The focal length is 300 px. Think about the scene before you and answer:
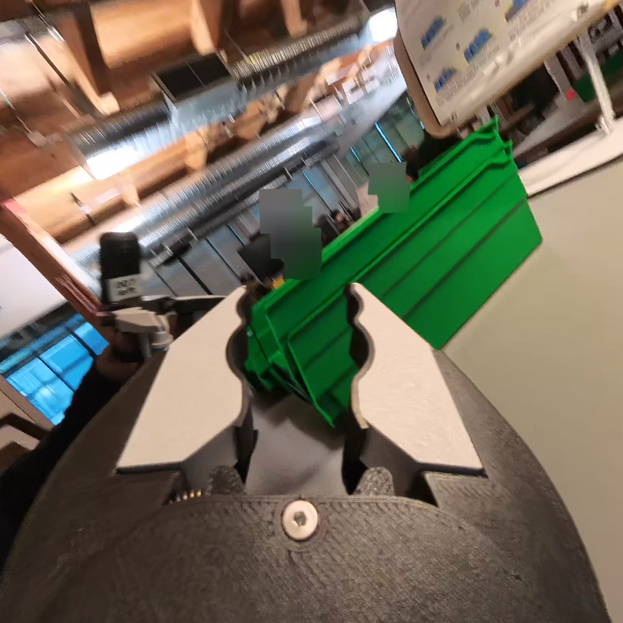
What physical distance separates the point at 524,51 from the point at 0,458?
117.7 centimetres

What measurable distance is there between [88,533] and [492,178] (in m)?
0.344

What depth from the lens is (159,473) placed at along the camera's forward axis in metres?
0.059

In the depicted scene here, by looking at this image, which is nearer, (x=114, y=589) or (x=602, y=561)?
(x=114, y=589)

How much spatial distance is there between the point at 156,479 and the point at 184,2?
406.4cm

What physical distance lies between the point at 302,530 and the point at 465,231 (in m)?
0.278

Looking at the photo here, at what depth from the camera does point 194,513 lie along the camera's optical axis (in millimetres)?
50

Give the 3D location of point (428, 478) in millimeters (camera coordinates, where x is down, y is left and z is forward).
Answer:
(34, -24, 62)

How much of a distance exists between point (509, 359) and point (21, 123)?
3.981 metres

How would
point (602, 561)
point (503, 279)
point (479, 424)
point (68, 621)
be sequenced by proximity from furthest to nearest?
point (503, 279) → point (602, 561) → point (479, 424) → point (68, 621)

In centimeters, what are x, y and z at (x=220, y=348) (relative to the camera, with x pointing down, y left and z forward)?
(1.2, 2.9, 9.2)

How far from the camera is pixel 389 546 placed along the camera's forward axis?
48mm

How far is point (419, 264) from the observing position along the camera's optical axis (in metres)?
0.252

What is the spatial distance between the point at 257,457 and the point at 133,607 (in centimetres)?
30.3

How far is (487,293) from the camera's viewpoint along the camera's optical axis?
0.281 meters

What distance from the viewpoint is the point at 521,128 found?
393.0 centimetres

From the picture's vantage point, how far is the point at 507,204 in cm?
28.7

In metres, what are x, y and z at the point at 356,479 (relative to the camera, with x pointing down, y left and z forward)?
(0.114, -0.030, 0.202)

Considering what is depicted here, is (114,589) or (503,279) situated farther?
(503,279)

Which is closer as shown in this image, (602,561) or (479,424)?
(479,424)

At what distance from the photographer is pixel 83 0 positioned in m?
1.744

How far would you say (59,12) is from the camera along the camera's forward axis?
5.569 ft

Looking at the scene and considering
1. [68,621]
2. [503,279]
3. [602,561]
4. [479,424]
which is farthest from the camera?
[503,279]
